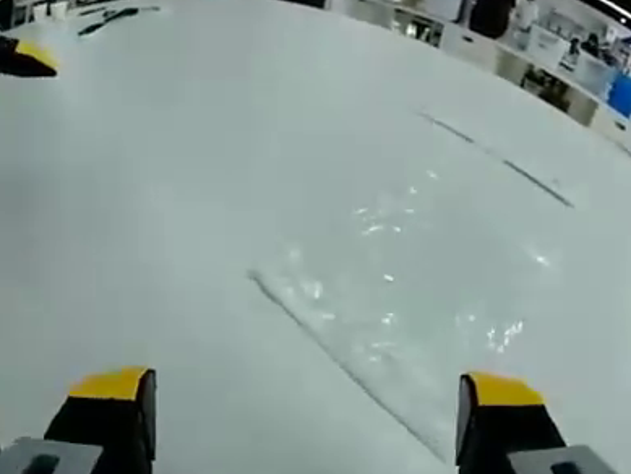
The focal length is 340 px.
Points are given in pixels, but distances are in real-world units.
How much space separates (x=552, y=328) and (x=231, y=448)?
247mm

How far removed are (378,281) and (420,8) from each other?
8.359 feet

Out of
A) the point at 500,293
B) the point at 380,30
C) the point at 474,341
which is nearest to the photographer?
the point at 474,341

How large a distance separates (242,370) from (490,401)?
0.131 metres

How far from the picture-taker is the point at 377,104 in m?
0.461

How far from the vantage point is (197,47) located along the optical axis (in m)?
0.554

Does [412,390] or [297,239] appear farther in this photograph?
[297,239]

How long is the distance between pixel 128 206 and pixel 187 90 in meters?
0.241

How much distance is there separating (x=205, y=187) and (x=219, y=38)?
0.527m

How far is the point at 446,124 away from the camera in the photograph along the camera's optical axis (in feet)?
1.519

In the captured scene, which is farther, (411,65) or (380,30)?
(380,30)

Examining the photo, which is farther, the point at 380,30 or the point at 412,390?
the point at 380,30

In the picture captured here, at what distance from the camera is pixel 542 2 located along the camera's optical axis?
4.131 metres

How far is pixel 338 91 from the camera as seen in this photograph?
471mm

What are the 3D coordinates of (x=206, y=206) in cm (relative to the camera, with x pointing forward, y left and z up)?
(25.7, 8.5, 2.3)

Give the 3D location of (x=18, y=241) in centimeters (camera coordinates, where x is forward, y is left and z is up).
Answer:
(19.2, 23.1, -0.9)

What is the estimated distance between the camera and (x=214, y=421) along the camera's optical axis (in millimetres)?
151

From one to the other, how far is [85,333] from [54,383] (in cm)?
3.9

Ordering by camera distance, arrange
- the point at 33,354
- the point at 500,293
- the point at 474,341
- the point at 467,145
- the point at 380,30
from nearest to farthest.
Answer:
the point at 33,354
the point at 474,341
the point at 500,293
the point at 467,145
the point at 380,30

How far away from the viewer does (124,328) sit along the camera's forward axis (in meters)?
0.174

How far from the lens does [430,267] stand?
0.252 m

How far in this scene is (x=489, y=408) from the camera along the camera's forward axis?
80 mm

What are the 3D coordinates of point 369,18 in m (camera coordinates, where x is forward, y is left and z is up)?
(2.482, -0.480, 1.868)
